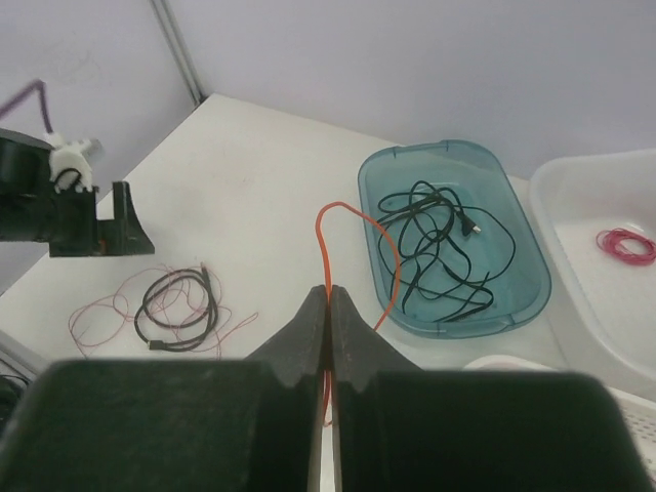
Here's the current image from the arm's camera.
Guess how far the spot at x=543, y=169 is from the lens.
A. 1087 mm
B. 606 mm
B
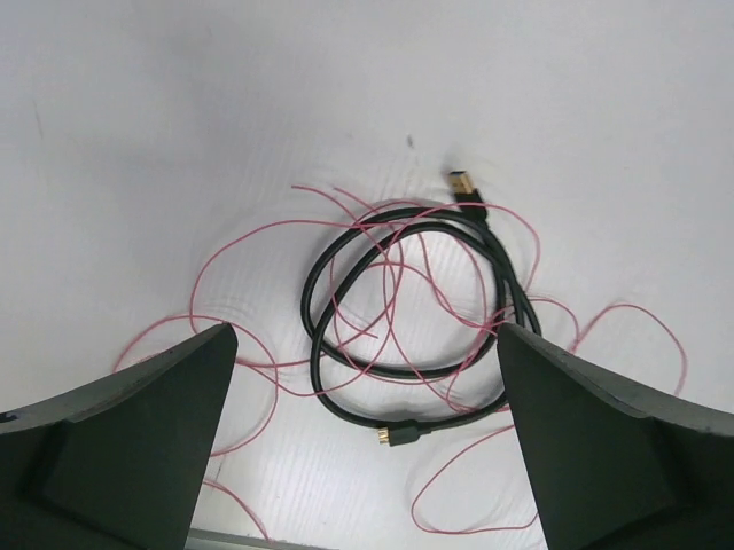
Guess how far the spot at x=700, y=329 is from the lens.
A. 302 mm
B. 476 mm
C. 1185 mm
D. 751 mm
A
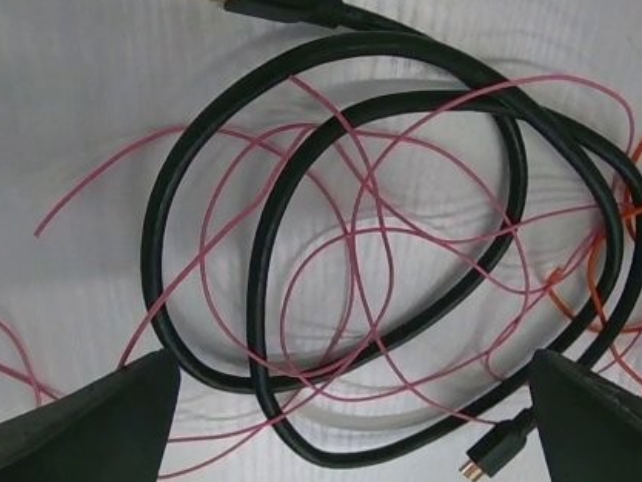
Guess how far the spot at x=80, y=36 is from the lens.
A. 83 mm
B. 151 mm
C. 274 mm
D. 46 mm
B
